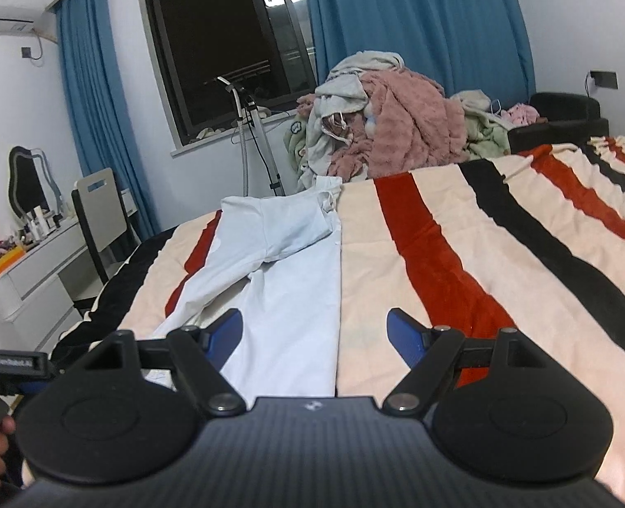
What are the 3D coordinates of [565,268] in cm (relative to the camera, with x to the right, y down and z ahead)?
(33.9, 2.4, 30.7)

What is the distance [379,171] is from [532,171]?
63.5cm

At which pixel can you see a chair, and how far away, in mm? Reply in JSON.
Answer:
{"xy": [100, 216], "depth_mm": 1179}

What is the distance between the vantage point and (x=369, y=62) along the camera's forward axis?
1.19 m

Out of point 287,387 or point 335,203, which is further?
point 335,203

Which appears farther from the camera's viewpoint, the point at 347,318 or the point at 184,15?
the point at 184,15

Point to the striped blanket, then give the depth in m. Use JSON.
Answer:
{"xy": [454, 249], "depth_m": 0.427}

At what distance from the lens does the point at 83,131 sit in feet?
4.90

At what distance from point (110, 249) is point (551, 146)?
89.65 inches

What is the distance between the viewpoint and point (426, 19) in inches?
51.41

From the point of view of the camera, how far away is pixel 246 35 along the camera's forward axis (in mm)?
1519

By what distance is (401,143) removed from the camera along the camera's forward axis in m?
1.07

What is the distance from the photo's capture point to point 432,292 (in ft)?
1.14

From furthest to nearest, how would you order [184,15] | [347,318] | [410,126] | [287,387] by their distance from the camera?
[184,15] > [410,126] > [347,318] > [287,387]

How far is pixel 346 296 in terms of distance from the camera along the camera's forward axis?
0.37 metres

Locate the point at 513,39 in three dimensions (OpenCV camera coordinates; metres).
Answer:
(1.299, -1.365, 1.280)

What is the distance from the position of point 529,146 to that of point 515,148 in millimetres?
64

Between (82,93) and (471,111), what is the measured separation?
2.32 metres

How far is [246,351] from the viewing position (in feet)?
1.04
